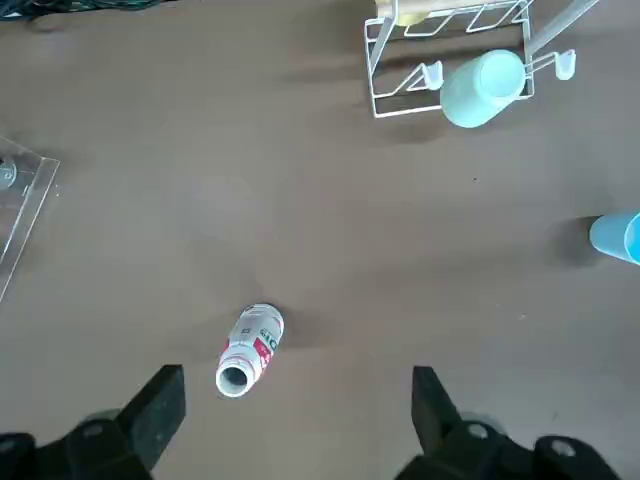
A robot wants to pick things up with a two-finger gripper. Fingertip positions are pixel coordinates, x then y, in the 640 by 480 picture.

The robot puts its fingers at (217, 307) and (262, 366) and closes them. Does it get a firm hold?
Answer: No

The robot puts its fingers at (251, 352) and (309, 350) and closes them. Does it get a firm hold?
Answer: No

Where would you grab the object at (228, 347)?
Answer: [[207, 362], [274, 366]]

